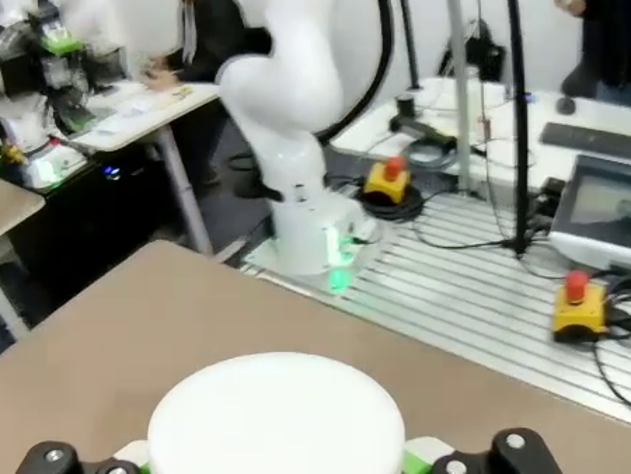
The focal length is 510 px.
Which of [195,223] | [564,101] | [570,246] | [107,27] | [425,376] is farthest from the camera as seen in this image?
[107,27]

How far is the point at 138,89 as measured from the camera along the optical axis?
2326 millimetres

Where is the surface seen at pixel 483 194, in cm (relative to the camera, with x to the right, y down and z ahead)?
(37.2, -9.7, 108.4)

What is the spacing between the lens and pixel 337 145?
130.1 centimetres

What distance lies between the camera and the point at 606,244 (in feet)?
2.586

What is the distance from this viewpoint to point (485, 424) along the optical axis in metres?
0.486

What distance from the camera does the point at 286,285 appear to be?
0.935m

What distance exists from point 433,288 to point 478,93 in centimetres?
58.4

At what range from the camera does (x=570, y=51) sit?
7.213ft

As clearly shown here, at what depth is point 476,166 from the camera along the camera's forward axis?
3.618 ft

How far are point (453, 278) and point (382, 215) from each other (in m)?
0.235

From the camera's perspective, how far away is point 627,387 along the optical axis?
2.022 ft

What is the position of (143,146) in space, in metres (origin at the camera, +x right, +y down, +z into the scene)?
(-0.957, -0.516, 2.708)

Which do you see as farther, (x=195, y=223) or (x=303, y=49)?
(x=195, y=223)

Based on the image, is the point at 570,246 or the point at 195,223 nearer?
the point at 570,246

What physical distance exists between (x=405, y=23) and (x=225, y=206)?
5.134 ft

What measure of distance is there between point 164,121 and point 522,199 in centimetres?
139.9

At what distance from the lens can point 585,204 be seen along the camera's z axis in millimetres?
901

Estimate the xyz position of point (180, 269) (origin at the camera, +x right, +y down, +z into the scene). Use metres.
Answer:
(-0.222, 0.053, 0.811)

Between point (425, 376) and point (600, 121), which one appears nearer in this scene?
point (425, 376)

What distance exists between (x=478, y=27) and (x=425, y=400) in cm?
239.0

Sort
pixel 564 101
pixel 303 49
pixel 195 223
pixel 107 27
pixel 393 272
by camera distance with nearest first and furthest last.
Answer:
pixel 303 49 → pixel 393 272 → pixel 564 101 → pixel 195 223 → pixel 107 27

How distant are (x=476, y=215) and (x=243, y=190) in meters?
1.981
